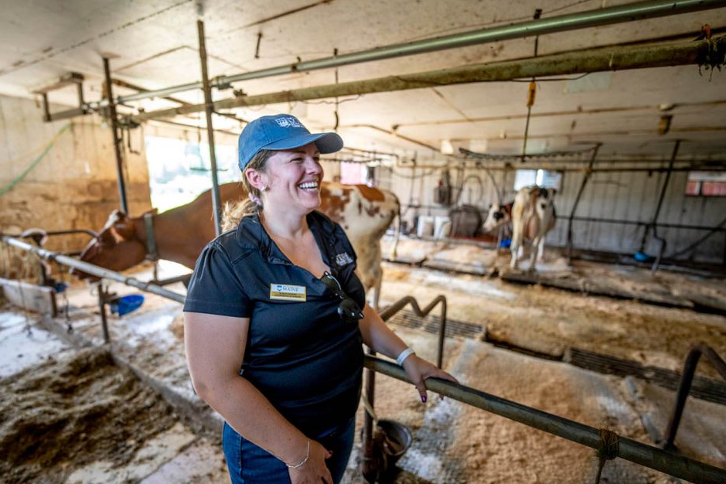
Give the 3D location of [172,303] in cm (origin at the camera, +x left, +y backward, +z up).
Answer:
(297, -497, -97)

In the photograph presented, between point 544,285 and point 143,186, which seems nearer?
point 544,285

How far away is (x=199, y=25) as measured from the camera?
2.70m

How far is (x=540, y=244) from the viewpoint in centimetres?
833

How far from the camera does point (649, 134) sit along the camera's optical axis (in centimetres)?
692

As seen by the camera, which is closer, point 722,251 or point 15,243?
point 15,243

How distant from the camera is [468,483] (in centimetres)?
193

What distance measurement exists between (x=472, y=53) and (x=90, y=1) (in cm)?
339

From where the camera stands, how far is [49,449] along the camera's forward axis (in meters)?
2.21

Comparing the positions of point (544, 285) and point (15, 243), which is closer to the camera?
point (15, 243)

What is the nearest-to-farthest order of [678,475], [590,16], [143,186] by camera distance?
[678,475] → [590,16] → [143,186]

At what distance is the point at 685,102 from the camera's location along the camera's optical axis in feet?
15.0

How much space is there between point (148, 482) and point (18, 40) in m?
4.42

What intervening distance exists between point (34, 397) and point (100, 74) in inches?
160

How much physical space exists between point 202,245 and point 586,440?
3.62 m

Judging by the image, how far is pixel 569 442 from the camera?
227 cm

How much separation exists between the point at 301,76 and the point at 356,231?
2194mm

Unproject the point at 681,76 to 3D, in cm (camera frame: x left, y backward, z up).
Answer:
(-358, -355, 185)

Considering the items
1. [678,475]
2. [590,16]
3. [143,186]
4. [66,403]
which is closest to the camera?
[678,475]

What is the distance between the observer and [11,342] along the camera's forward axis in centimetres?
364

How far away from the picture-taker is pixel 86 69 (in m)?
4.20

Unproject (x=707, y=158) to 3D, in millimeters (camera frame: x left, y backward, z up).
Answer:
(-10772, -9829, 2612)

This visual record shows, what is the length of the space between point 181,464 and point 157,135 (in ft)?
26.7
